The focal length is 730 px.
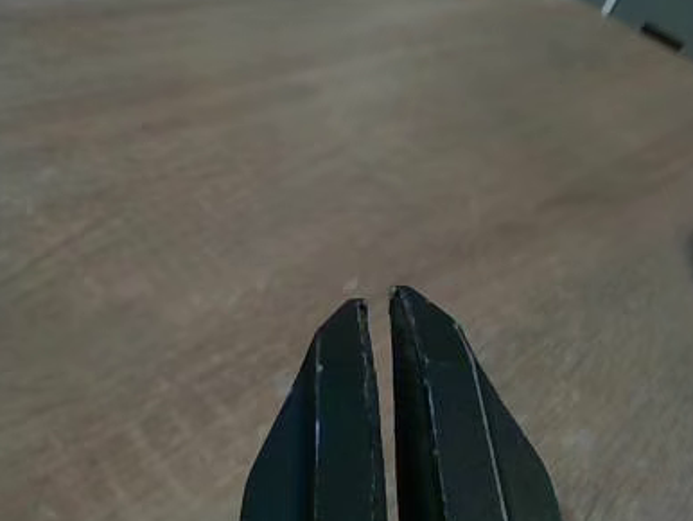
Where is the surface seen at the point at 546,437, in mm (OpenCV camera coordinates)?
(74, 65, 277)

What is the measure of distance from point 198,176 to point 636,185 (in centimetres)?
26.2

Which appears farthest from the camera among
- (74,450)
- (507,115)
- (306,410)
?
(507,115)

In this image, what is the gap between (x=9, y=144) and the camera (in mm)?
316

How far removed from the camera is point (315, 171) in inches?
14.31

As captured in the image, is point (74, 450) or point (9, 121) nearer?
point (74, 450)

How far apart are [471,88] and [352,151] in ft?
0.448

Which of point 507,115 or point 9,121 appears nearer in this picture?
point 9,121

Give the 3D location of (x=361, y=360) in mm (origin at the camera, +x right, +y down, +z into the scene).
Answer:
(2, 12, 92)

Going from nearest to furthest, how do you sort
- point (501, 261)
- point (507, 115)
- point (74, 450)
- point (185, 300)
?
1. point (74, 450)
2. point (185, 300)
3. point (501, 261)
4. point (507, 115)

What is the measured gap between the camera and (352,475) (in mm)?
74

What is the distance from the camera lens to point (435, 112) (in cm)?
44.3

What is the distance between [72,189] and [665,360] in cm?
26.6

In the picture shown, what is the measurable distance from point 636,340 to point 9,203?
0.896 ft

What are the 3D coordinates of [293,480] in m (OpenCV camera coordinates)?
(-0.005, 0.022, 0.075)

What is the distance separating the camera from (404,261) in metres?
0.330

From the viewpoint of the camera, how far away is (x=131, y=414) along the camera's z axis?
9.25 inches

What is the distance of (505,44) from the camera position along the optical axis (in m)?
0.558

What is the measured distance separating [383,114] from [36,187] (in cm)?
20.2

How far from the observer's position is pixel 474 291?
1.077 feet

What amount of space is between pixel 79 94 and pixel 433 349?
31.7 cm

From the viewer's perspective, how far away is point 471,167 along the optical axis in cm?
40.6

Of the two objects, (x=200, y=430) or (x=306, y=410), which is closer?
(x=306, y=410)
